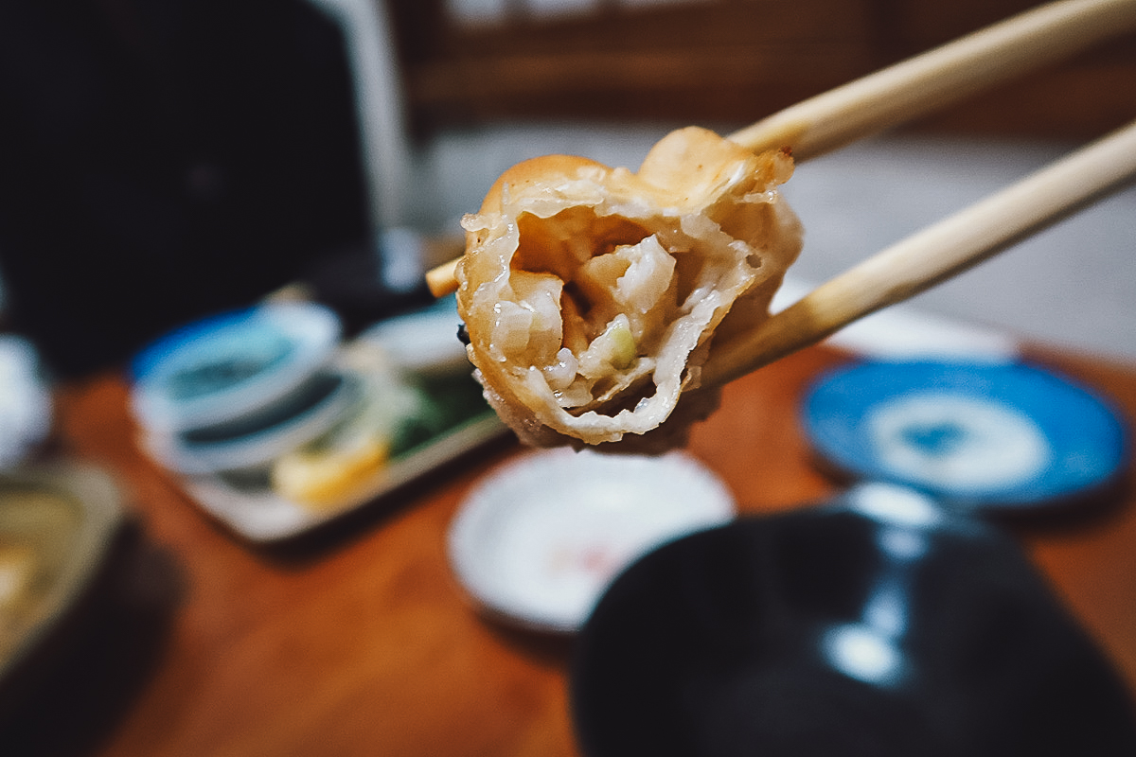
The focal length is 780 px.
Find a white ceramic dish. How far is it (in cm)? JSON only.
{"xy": [573, 529], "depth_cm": 29.0}
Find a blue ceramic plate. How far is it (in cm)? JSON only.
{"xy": [967, 432], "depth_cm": 31.9}
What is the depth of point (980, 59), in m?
0.174
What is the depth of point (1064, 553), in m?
0.265
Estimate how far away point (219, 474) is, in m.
0.323
